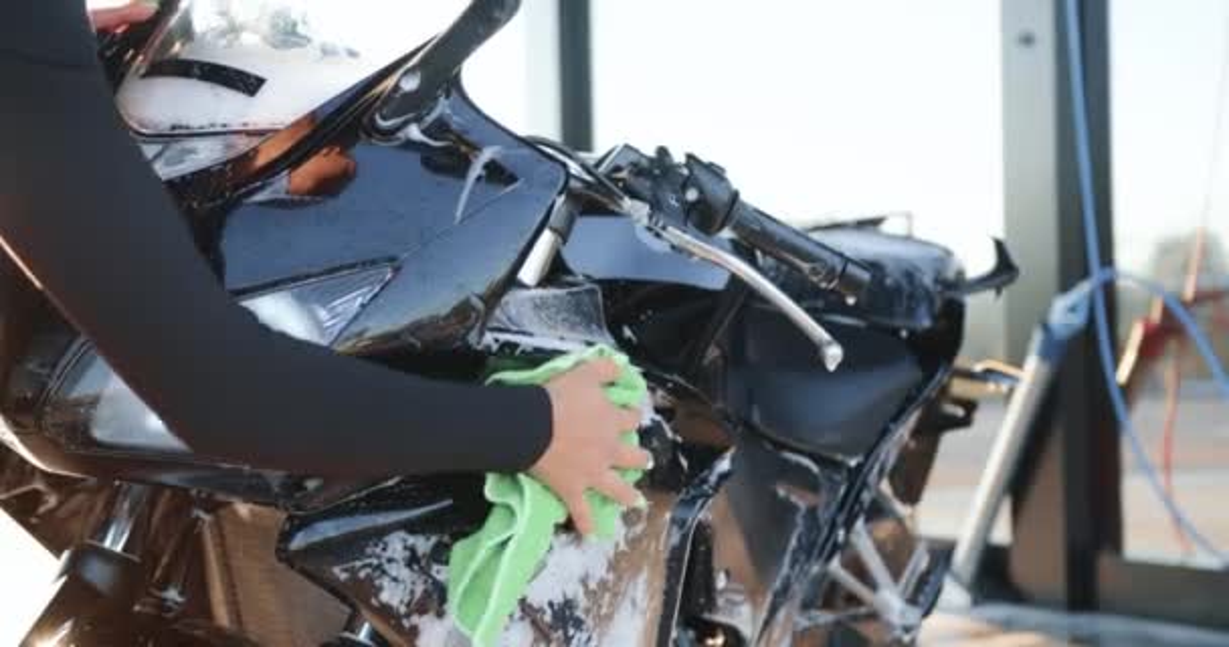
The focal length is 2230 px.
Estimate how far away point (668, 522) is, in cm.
135.2
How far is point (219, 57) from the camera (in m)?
1.225
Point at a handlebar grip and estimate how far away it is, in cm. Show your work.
Pixel: (799, 251)
Edges: (730, 213), (866, 288)
Apparent size = sqrt((866 - 730)^2 + (288 - 213)^2) = 155 px
Physical size: about 9.9 cm
Distance = focal length * physical size / apparent size = 2230 * 9.9 / 155 = 142.4 cm
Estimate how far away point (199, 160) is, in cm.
118.1
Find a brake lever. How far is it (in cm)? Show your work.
Pixel: (714, 253)
Edges: (605, 160), (843, 358)
Apparent size = sqrt((843 - 605)^2 + (358 - 160)^2) = 310 px
Physical size: about 18.1 cm
Distance = focal length * physical size / apparent size = 2230 * 18.1 / 310 = 130.2 cm
